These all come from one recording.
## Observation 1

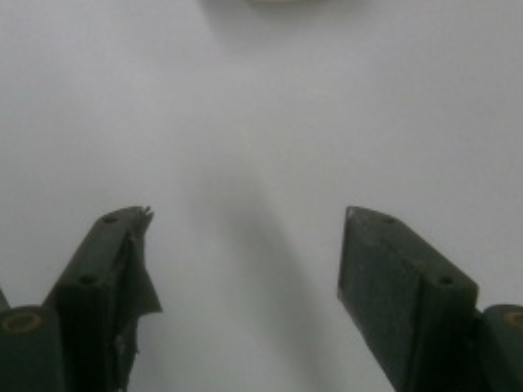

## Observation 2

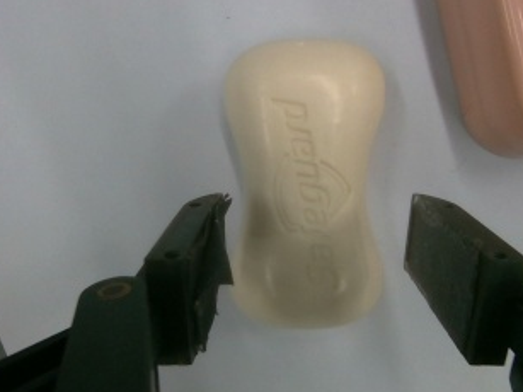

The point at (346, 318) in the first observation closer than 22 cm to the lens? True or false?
true
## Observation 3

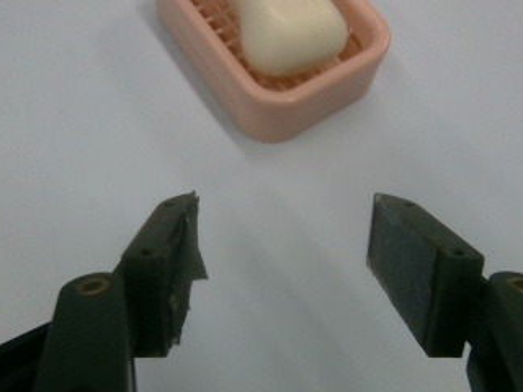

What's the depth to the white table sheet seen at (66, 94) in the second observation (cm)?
14.2 cm
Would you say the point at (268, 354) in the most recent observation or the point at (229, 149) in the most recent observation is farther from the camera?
the point at (229, 149) in the most recent observation
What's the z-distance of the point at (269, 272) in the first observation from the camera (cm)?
14.7 cm
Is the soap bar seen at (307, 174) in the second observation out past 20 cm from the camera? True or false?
false
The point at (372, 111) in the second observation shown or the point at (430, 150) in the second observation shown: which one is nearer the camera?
the point at (372, 111) in the second observation shown
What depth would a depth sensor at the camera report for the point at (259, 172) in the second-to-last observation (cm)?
11.6 cm
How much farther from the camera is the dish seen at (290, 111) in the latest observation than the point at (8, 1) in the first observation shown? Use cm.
3.3 cm
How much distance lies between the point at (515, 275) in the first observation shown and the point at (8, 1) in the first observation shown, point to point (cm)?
18.2 cm
